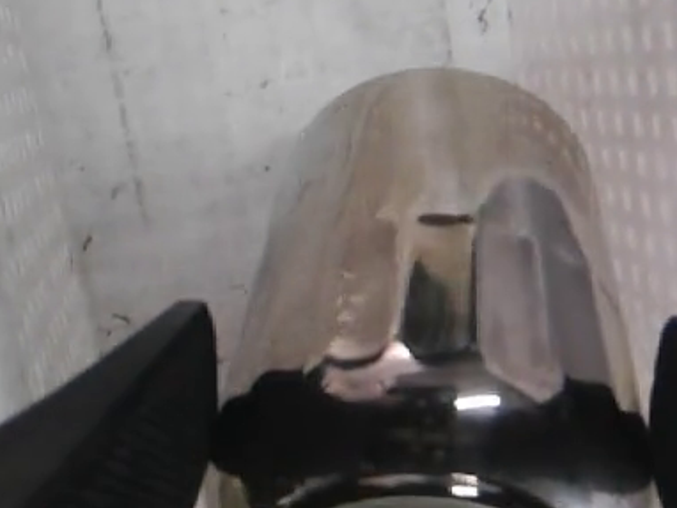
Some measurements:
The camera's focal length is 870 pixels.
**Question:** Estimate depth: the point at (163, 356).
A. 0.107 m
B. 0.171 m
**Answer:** A

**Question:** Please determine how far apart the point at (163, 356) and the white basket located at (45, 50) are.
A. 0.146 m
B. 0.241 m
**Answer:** A

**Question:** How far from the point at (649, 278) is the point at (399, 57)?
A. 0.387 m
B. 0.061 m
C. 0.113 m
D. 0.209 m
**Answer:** C

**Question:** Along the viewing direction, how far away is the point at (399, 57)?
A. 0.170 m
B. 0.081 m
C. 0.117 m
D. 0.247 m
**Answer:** D

